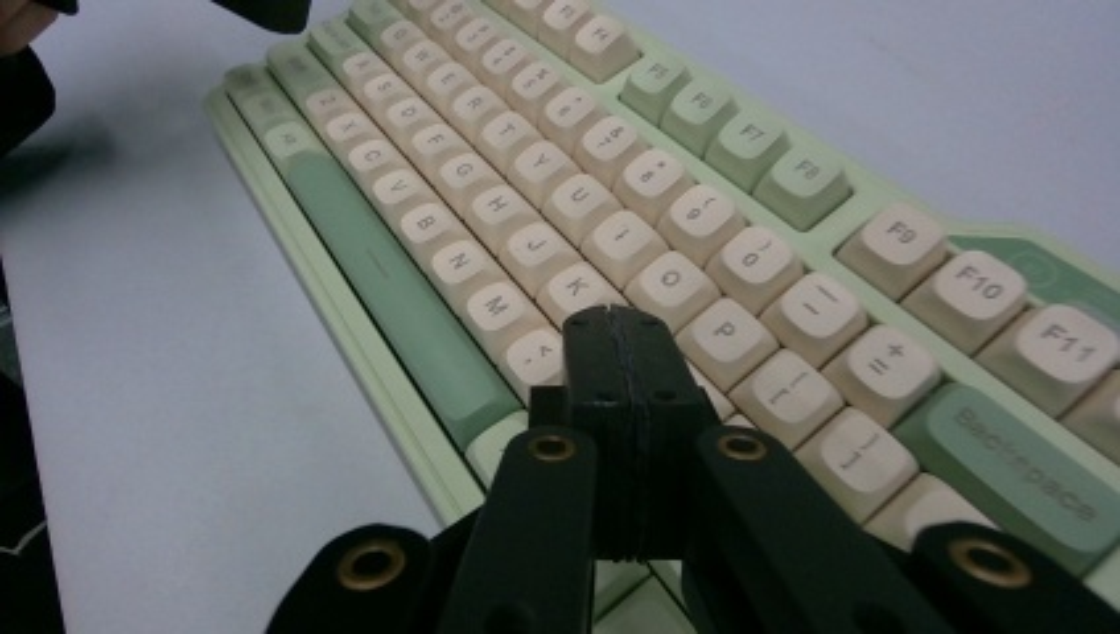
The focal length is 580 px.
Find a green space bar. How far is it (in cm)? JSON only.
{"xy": [468, 394], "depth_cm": 13.7}
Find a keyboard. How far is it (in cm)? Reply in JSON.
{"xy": [508, 170], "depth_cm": 17.7}
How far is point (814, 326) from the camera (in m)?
0.128
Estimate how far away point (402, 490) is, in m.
0.155
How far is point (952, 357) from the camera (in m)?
0.124
